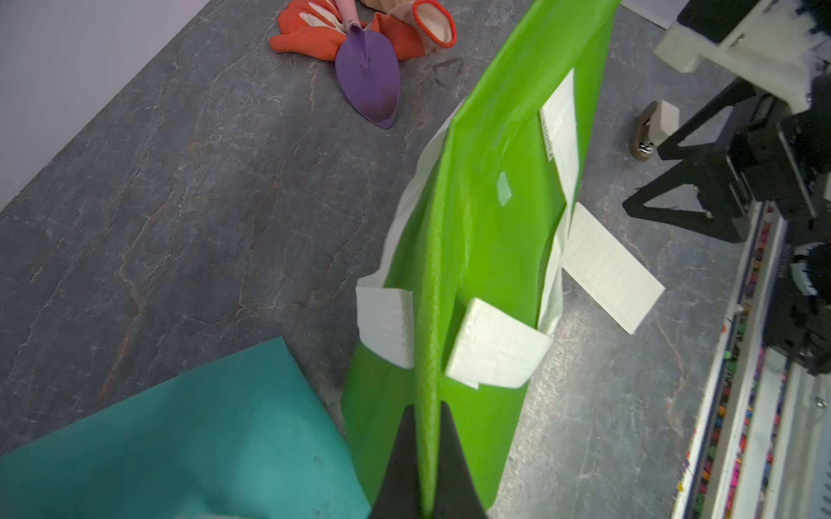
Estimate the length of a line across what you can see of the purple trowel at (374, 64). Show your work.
True size ≈ 7.3 cm
Edges: (335, 64), (398, 64)
Apparent size = 398 − 335 = 63 px
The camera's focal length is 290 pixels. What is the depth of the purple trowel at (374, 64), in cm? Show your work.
Distance from the camera = focal length × true size ÷ apparent size = 290 × 7.3 ÷ 63 = 33.6 cm
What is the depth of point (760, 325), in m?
0.33
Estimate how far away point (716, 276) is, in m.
0.34
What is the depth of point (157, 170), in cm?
30.8
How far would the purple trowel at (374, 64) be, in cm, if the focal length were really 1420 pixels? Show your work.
Distance from the camera = focal length × true size ÷ apparent size = 1420 × 7.3 ÷ 63 = 164.5 cm
